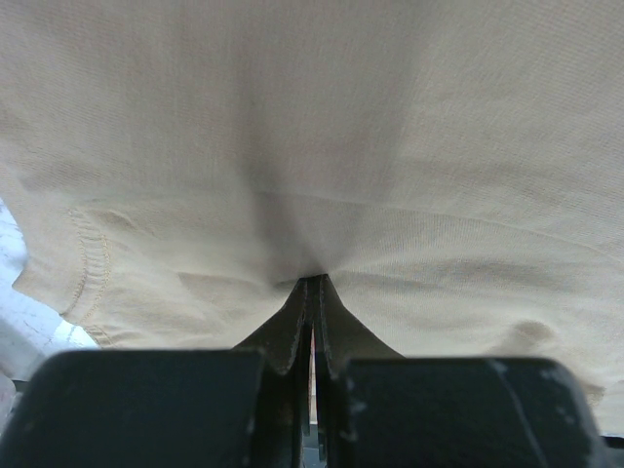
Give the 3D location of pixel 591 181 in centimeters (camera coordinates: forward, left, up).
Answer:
(10.3, -7.5, 1.5)

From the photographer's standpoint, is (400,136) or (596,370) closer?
(400,136)

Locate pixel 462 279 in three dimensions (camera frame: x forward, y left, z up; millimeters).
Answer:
(138, -52, -16)

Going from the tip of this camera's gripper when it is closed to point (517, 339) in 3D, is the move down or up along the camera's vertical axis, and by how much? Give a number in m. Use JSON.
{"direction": "down", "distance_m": 0.027}

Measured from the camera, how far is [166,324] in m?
0.176

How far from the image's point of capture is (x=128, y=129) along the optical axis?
0.330 ft

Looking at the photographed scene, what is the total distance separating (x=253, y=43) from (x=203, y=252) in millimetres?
78

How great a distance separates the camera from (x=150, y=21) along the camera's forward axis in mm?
81

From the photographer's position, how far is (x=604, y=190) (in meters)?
0.105

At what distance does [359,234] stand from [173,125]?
6.5 cm

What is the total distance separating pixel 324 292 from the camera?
0.124m

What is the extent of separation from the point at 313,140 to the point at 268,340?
51mm

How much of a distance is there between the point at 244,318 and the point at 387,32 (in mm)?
126

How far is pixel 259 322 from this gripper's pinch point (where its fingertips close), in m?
0.036

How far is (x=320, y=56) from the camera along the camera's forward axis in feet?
0.275

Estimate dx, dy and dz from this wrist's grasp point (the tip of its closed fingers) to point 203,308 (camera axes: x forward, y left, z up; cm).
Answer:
(1.6, 4.8, -1.3)

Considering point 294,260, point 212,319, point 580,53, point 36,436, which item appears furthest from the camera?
point 212,319

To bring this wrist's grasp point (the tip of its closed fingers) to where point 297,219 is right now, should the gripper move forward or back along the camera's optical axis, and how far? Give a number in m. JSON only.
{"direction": "back", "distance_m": 0.026}

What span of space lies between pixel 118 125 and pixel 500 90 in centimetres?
9.6

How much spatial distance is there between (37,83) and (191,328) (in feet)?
0.386

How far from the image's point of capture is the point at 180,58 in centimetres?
8.7

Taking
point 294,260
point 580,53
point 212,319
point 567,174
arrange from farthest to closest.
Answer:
point 212,319
point 294,260
point 567,174
point 580,53

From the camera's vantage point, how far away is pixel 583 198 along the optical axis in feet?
0.354

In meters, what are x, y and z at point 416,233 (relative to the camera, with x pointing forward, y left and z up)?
(0.124, -0.032, 0.001)

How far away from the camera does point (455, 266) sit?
13.3 cm

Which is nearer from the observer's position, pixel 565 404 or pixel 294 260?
pixel 565 404
